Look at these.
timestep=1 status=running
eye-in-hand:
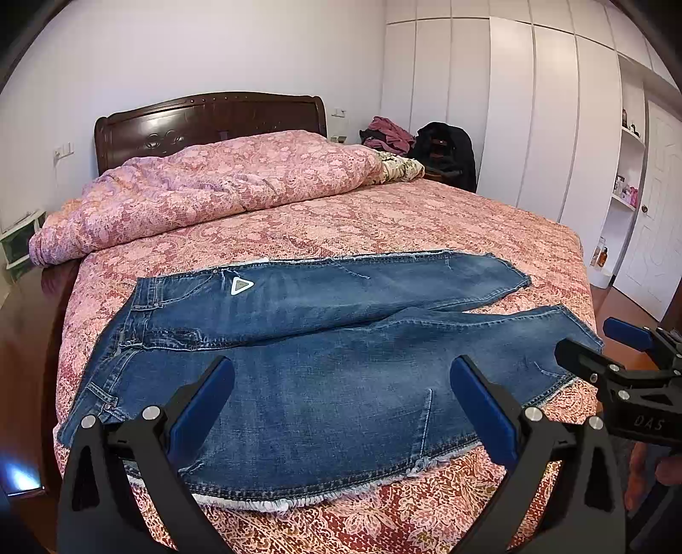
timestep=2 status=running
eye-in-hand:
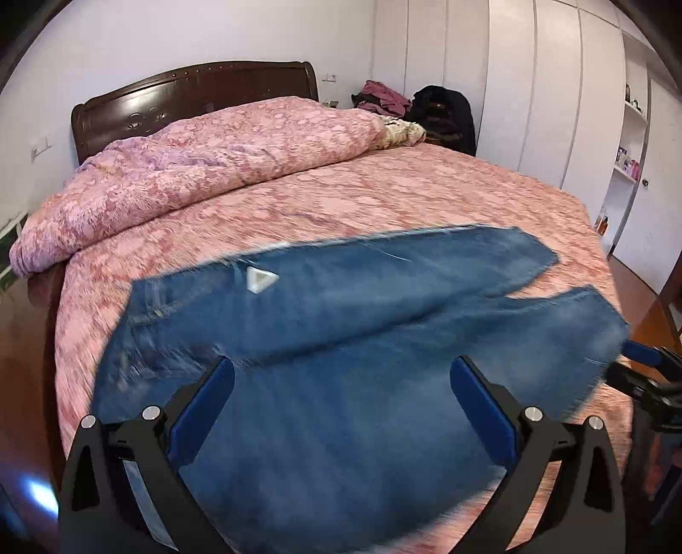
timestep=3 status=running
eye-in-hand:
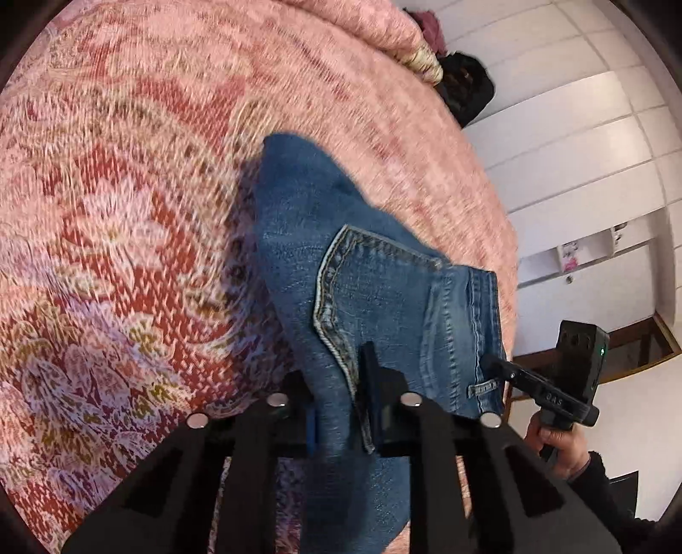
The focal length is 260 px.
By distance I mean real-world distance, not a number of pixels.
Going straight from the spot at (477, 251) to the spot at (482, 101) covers 1.910 m.
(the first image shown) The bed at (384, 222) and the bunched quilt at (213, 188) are 0.564 m apart.
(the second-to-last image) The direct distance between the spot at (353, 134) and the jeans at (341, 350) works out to 0.925 m.
